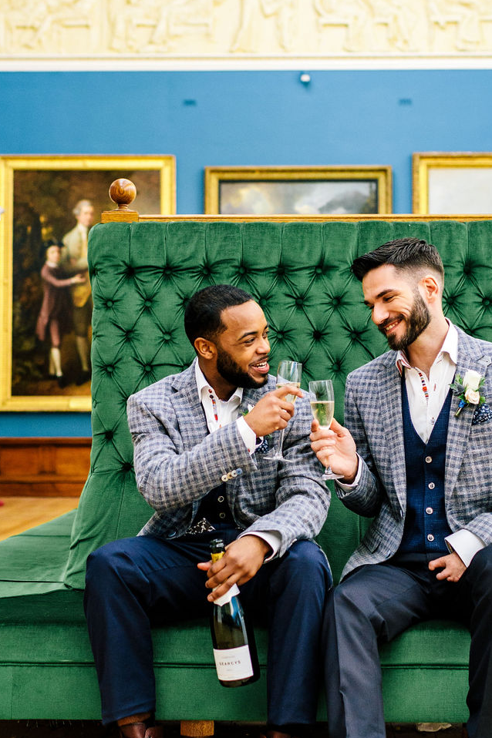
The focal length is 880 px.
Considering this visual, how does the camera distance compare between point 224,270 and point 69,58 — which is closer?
point 224,270

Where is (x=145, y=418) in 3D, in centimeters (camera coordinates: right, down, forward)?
(-27, 14, 241)

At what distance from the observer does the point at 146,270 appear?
9.67ft

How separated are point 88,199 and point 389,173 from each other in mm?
2945

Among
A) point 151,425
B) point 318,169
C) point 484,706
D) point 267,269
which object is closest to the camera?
point 484,706

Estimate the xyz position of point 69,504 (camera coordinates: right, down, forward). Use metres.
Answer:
(-1.69, 1.30, 8.42)

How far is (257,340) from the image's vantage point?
2.39 metres

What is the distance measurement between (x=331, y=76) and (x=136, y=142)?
2025mm

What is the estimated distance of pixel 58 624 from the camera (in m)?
2.25

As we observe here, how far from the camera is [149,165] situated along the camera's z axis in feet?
28.7

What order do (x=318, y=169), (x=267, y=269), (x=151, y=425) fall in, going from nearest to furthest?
(x=151, y=425)
(x=267, y=269)
(x=318, y=169)

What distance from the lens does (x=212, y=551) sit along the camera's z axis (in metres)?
2.15

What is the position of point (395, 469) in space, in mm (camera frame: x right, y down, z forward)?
(391, 264, 2307)

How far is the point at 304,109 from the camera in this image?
8776 mm

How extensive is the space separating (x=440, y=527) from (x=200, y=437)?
68 centimetres

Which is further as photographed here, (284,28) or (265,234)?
(284,28)

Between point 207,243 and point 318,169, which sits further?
point 318,169

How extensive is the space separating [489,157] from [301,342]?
20.9ft

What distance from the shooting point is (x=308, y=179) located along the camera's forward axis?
28.3 ft

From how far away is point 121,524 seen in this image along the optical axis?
9.05 feet

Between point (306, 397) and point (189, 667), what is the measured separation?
2.72 ft

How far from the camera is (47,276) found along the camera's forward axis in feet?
28.6

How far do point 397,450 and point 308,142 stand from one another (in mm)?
6875
